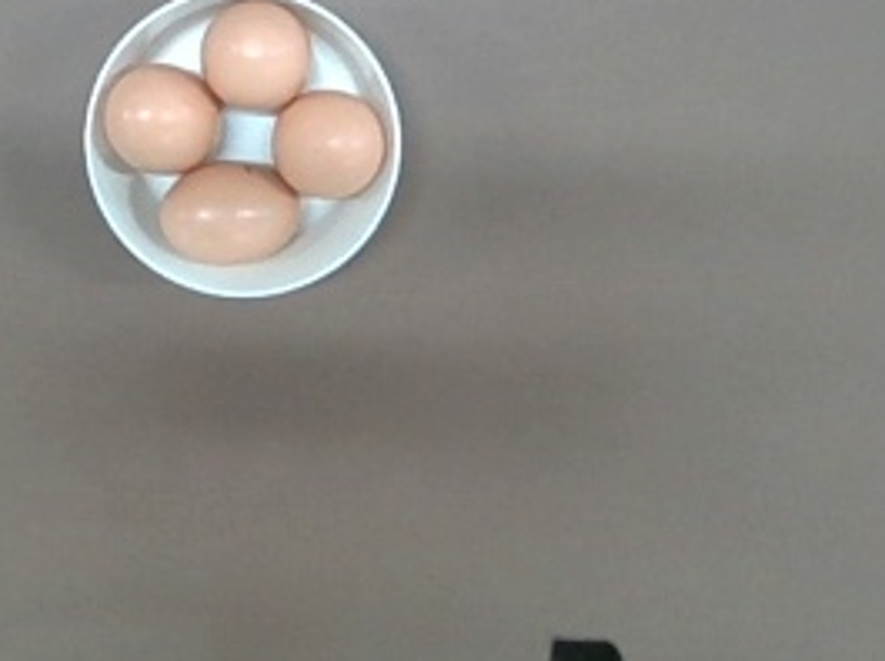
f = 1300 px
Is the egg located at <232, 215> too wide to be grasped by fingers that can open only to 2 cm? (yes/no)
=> Yes.
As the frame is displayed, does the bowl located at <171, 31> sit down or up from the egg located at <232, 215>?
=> Up.
